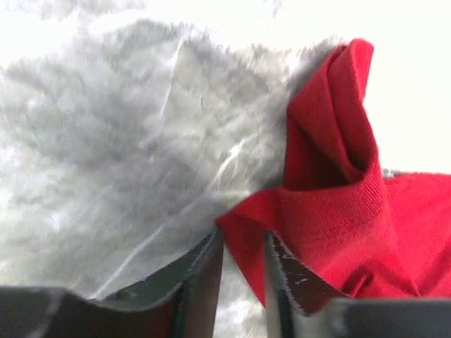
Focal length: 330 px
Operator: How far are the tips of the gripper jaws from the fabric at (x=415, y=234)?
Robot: 6.8 in
